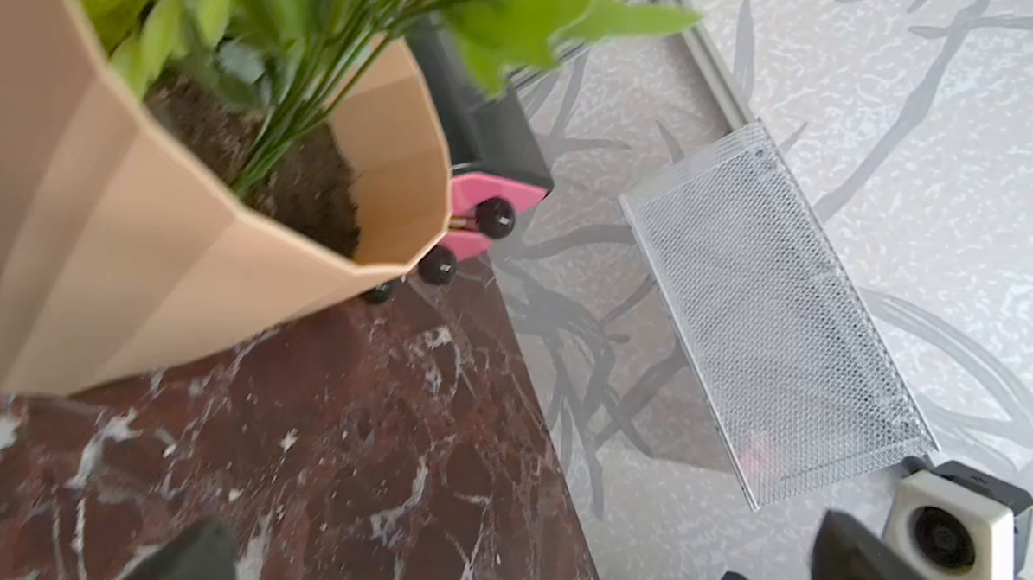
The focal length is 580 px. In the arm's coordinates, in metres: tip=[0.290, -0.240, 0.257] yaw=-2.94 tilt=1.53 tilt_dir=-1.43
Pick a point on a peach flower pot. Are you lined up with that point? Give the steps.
Peach flower pot: at (40, 245)
Where the gripper would land if lowered vertically: below the image
Gap right in the image ≈ -0.074 m
Gap up in the image ≈ 0.090 m
Image right, in the arm's axes = (cos(yaw), sin(yaw)) = (cos(-2.94), sin(-2.94)) = (-0.980, -0.200)
Image up, in the arm's axes = (-sin(yaw), cos(yaw)) = (0.200, -0.980)
Move = gap right × image right + gap up × image up = -0.074 × (-0.980, -0.200) + 0.090 × (0.200, -0.980) = (0.091, -0.073) m
New position = tip + move = (0.290, -0.240) + (0.091, -0.073) = (0.381, -0.313) m
Distance to move = √(0.091² + (-0.073)²) = 0.117 m
Lined up (within 0.02 m)? 0.117 ≥ 0.02, so no
